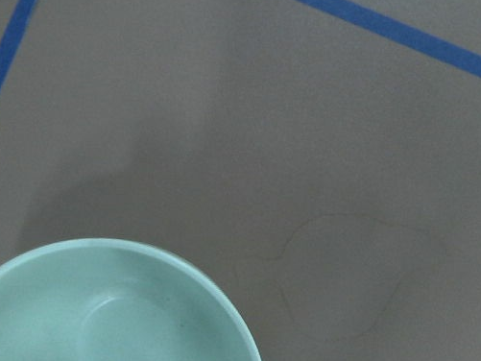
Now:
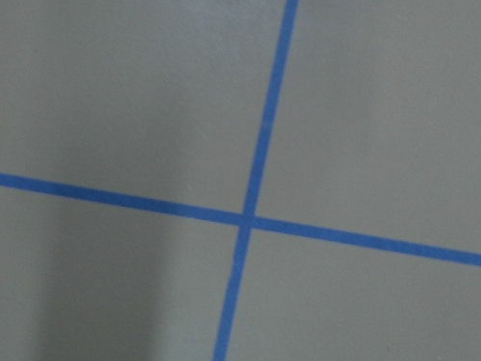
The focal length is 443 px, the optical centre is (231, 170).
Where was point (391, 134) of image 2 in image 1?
out of view
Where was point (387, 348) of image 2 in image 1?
out of view
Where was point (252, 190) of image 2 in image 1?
out of view
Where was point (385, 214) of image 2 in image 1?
out of view
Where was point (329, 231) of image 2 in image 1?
out of view
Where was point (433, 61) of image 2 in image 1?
out of view
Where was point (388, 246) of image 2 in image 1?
out of view
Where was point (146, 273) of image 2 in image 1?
out of view
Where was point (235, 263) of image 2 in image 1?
out of view
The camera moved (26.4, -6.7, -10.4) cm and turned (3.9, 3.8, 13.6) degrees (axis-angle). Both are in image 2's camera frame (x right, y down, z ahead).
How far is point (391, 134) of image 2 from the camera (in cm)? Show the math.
Match in image 1: out of view, so can't triangulate
Depth by eye ≈ 35.3 cm
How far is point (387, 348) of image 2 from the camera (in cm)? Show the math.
Match in image 1: out of view, so can't triangulate
Depth by eye ≈ 34.6 cm
